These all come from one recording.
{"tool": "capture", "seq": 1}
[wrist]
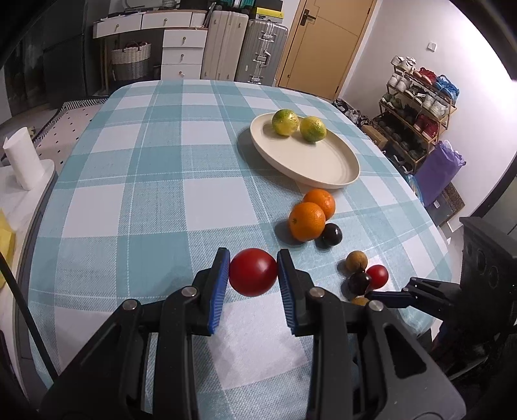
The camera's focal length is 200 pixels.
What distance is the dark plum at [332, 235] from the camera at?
9.2 in
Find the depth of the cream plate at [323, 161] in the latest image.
14.4 in
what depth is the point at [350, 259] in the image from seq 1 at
8.7 in
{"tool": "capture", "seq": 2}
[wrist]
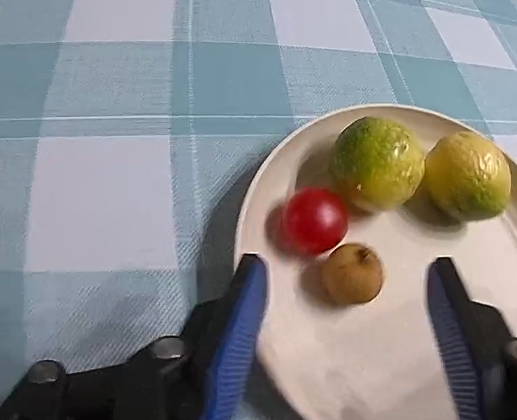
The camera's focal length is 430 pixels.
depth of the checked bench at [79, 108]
10.5 in
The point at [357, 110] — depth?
10.4 in
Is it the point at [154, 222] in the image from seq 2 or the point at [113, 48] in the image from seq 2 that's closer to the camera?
the point at [154, 222] in the image from seq 2
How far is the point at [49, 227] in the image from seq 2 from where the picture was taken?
8.9 in
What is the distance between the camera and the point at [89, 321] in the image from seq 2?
8.2 in
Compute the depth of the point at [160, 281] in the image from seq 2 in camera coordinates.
8.9 in
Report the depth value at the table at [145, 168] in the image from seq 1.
10.3 in
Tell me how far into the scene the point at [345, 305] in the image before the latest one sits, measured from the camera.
2.7 in
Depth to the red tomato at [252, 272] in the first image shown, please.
4.5 in
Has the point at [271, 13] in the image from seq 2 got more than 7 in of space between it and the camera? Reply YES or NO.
YES
